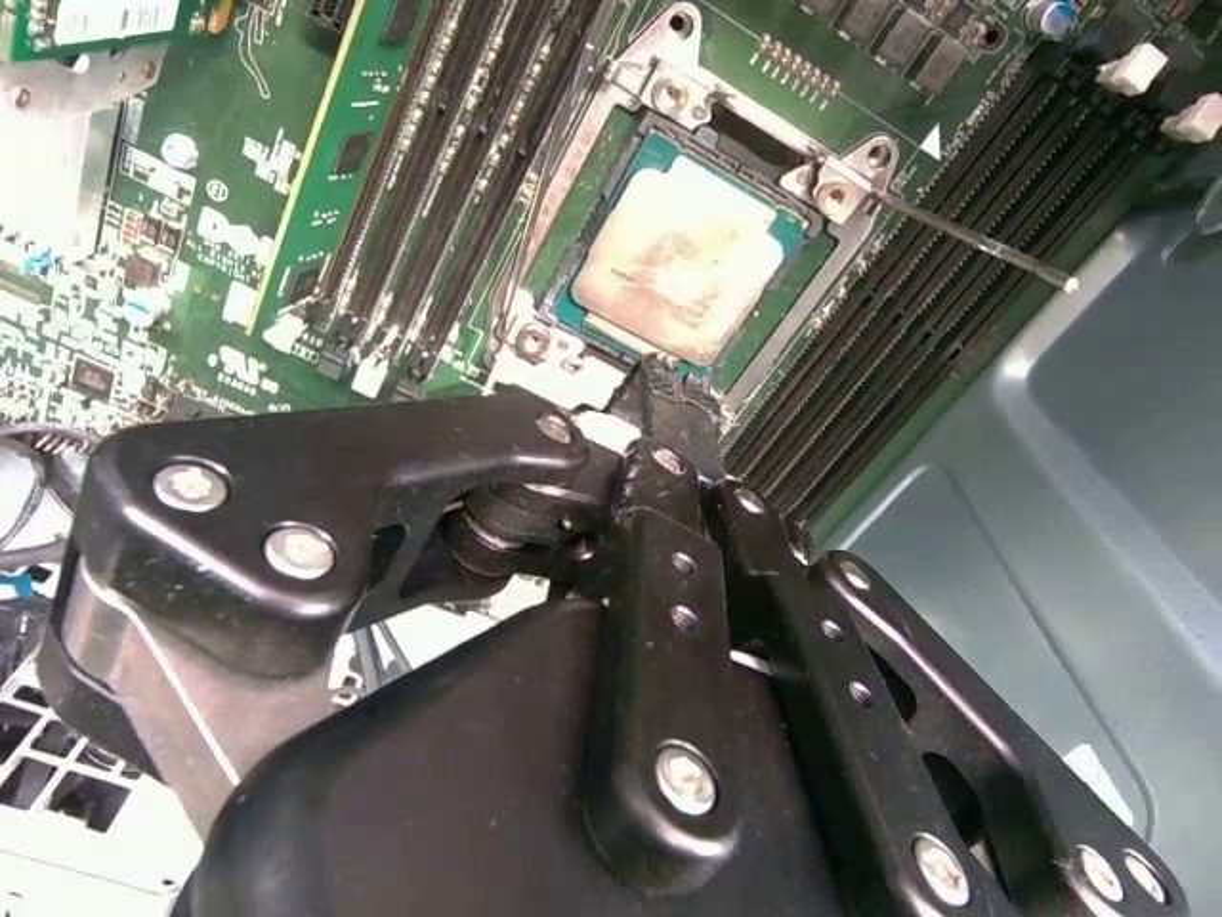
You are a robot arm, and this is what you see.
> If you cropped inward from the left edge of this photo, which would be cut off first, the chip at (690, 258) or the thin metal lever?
the chip
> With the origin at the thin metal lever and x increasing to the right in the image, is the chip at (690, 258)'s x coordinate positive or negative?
negative
